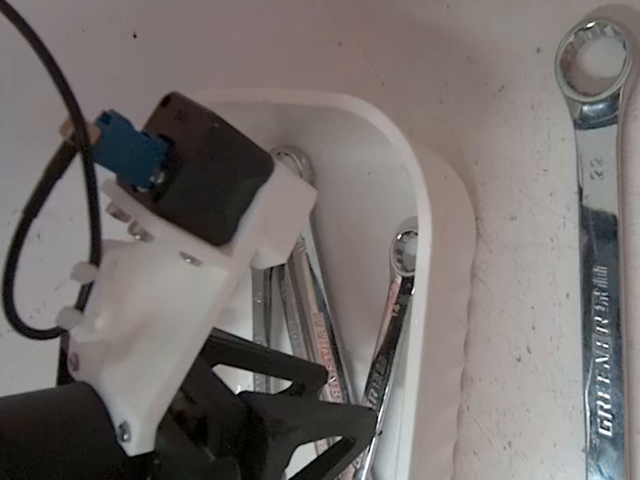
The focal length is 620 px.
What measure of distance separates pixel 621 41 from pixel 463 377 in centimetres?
15.4

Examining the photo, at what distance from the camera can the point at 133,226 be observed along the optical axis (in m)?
0.201

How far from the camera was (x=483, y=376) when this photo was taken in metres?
0.271

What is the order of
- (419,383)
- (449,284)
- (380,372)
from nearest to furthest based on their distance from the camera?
(419,383) < (449,284) < (380,372)

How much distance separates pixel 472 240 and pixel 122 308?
0.466ft

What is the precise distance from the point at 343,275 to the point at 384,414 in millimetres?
69

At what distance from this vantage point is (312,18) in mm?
340

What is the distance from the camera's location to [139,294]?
20.9cm

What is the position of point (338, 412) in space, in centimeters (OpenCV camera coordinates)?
(0.9, 6.6, 25.4)

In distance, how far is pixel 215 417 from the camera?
8.35 inches

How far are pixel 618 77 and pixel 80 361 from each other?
216 mm

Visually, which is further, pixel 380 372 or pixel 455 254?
pixel 380 372

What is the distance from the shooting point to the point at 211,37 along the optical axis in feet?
1.278

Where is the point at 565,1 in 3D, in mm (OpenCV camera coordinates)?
(105, -96, 250)

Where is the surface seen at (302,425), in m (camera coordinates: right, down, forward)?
(-0.004, 0.064, 0.233)

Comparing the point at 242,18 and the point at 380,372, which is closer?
the point at 380,372

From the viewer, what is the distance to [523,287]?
260mm

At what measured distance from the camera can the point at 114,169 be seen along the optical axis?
0.198 m

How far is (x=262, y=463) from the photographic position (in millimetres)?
217

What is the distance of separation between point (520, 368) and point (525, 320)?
21mm

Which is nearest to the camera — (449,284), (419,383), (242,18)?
(419,383)

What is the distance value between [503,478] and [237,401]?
0.417 feet
